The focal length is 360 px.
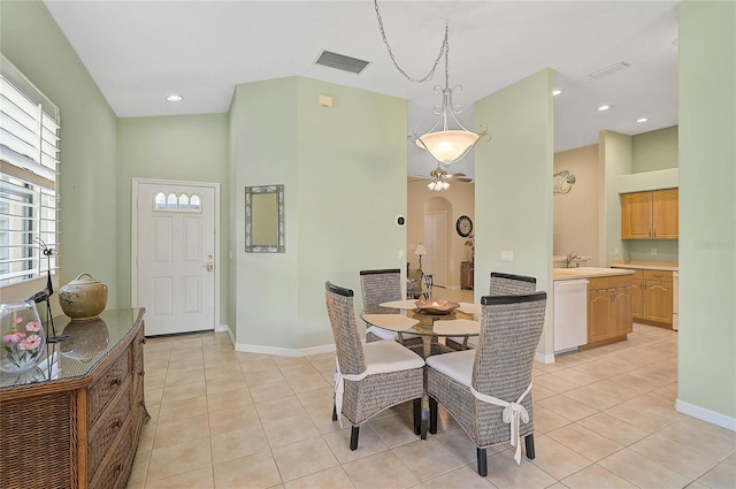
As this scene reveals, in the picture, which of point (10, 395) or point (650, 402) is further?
point (650, 402)

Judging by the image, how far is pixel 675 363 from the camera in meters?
3.71

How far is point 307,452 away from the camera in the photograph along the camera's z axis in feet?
7.15

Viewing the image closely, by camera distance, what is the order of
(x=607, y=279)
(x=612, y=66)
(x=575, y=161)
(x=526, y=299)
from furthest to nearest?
(x=575, y=161) → (x=607, y=279) → (x=612, y=66) → (x=526, y=299)

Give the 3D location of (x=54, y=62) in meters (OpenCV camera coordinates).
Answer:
(-2.27, -1.32, 2.59)

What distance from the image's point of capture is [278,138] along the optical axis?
3.96 m

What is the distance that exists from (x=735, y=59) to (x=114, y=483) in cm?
440

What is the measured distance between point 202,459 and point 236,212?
8.94ft

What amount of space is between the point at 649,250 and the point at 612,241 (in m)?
0.64

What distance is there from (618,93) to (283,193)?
13.7ft

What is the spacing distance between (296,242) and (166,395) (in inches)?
72.0

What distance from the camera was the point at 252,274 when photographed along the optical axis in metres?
4.09

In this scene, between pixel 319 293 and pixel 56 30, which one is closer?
pixel 56 30

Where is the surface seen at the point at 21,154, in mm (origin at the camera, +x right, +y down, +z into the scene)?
(-1947, -504, 2006)

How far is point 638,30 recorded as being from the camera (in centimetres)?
300

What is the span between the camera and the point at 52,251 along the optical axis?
7.86 feet

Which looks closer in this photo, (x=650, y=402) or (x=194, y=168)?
(x=650, y=402)

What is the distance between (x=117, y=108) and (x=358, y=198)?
10.1ft

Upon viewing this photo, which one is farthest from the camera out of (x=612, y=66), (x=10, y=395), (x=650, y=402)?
(x=612, y=66)

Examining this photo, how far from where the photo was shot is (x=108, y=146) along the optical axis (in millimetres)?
4062

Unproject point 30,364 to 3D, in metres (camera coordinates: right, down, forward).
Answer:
(-1.24, 0.44, 1.31)

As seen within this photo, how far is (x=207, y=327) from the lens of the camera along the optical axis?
4945 millimetres

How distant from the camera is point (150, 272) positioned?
463cm
